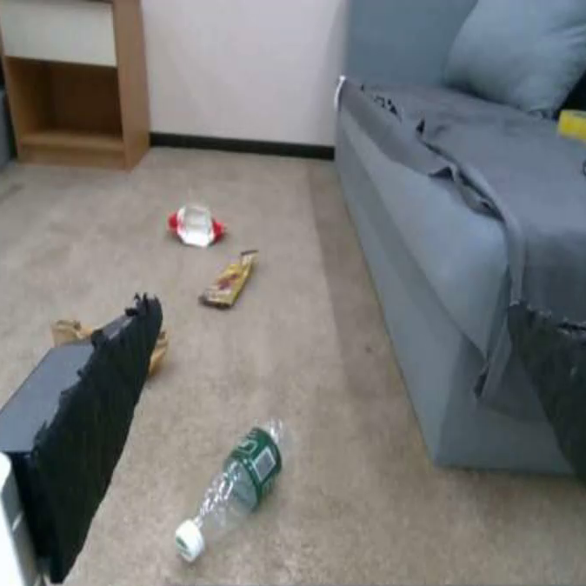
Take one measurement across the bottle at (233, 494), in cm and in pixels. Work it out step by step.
True size ≈ 6.3 cm
Opposite edges: (213, 480), (254, 509)
Size in the image = √((254 − 213)² + (509 − 480)²) = 50 px
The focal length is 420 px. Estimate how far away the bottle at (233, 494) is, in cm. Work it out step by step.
Depth = focal length × true size ÷ size in the image = 420 × 6.3 ÷ 50 = 52.9 cm
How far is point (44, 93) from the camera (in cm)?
166.9
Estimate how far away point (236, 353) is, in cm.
81.7
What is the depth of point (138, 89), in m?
1.67
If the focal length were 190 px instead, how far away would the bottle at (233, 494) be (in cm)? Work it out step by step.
Depth = focal length × true size ÷ size in the image = 190 × 6.3 ÷ 50 = 23.9 cm
